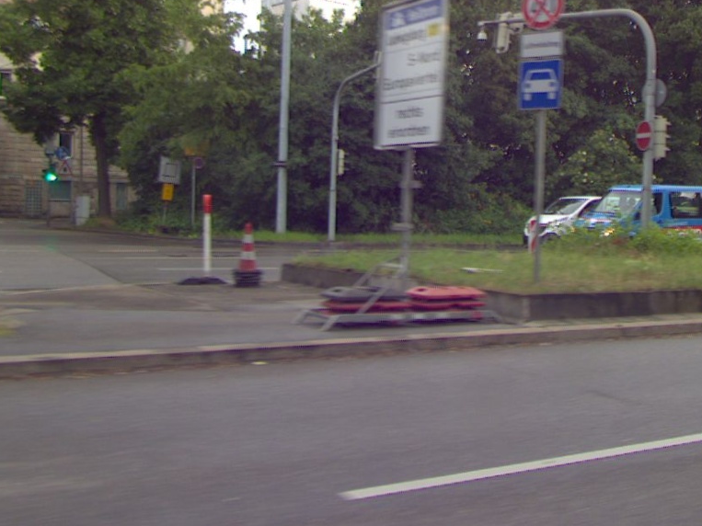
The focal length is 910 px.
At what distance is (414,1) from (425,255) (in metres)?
5.32

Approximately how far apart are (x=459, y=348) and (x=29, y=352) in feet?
13.4

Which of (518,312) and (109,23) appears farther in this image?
(109,23)

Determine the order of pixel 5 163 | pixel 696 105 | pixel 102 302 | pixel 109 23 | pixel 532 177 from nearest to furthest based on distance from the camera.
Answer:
pixel 102 302 → pixel 532 177 → pixel 109 23 → pixel 696 105 → pixel 5 163

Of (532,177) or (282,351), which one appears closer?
(282,351)

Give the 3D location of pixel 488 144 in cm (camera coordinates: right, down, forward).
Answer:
(608, -504, 3943)

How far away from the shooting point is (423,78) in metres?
9.61

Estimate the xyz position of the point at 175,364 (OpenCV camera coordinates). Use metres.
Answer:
(-1.45, 0.80, 7.72)

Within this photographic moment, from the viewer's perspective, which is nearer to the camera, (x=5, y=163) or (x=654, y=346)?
(x=654, y=346)

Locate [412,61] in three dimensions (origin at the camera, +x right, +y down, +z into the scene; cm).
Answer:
(68, -213, 981)

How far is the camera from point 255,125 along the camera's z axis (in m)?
35.3

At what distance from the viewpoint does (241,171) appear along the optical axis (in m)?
34.4

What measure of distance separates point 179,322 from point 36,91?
36677 millimetres

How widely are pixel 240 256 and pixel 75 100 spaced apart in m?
30.3

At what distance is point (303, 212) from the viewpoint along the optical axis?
120 ft

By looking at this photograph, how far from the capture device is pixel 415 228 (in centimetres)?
3479

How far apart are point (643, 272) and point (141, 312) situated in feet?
21.7

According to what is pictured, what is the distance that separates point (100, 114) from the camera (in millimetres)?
43276

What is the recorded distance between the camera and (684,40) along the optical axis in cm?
3899

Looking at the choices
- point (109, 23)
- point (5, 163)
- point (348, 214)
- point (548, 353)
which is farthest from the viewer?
point (5, 163)

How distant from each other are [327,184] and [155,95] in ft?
25.2

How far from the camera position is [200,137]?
35.3 metres

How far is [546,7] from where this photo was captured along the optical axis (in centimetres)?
1099
